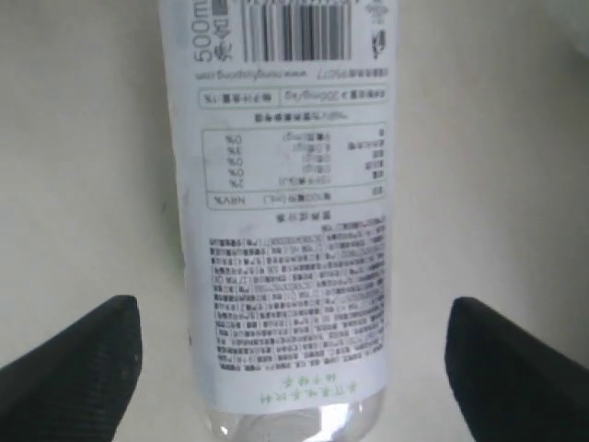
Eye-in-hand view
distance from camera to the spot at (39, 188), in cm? 17.0 cm
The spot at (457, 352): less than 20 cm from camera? Yes
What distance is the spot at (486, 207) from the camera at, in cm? 19.6 cm
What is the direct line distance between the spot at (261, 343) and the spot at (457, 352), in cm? 4.9 cm
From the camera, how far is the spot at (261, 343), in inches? 4.7 in
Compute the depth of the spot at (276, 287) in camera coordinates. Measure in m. 0.116 m
